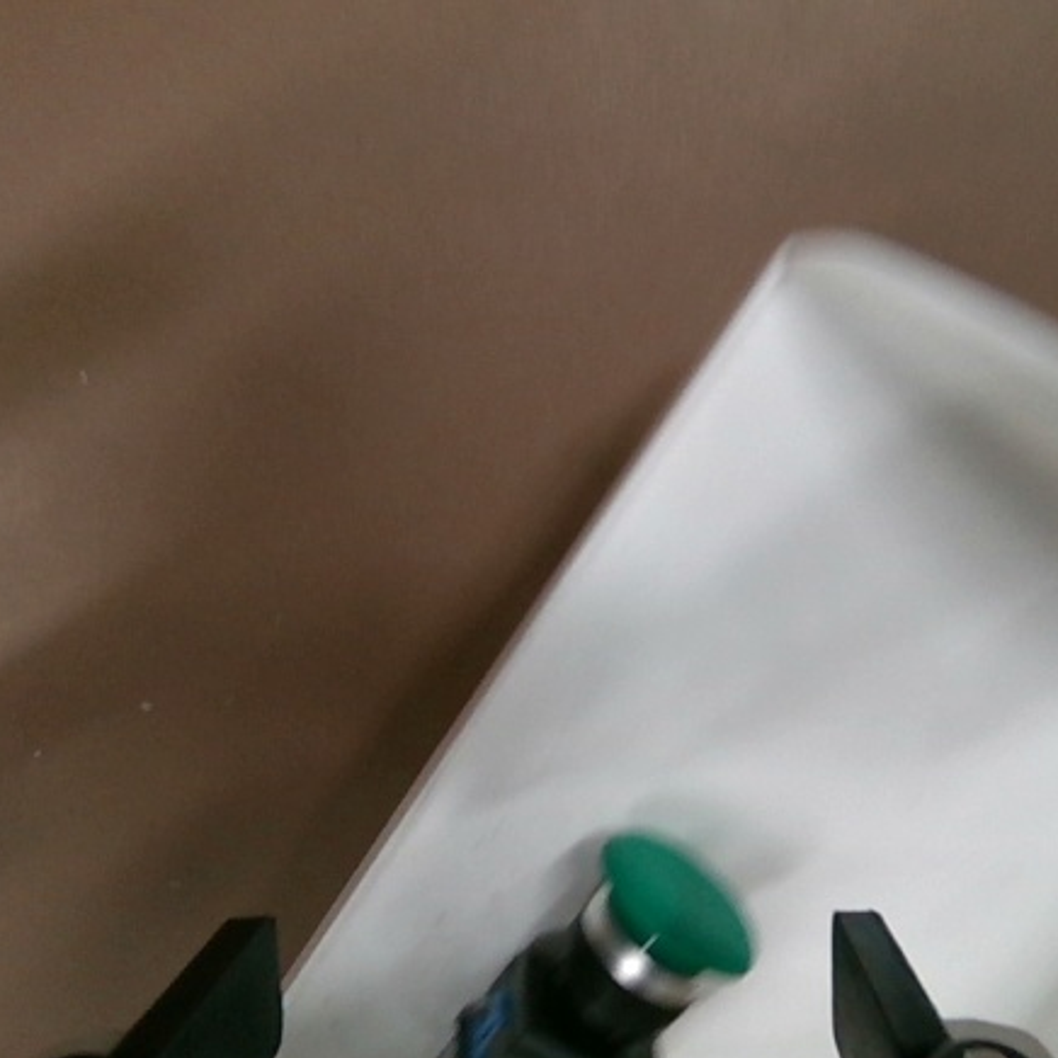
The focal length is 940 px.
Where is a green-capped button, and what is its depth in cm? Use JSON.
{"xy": [673, 908], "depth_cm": 18.7}
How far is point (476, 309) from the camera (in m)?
0.26
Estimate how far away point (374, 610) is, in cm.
27.9
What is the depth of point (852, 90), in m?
0.26
